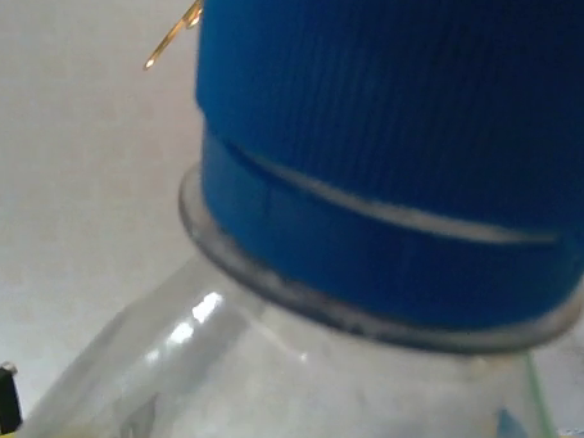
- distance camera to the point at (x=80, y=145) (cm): 62.7
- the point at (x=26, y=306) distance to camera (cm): 61.5
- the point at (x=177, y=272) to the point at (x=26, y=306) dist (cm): 19.2
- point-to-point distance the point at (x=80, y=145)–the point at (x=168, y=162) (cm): 11.2
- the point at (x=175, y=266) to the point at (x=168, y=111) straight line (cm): 20.9
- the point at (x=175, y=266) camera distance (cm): 69.8
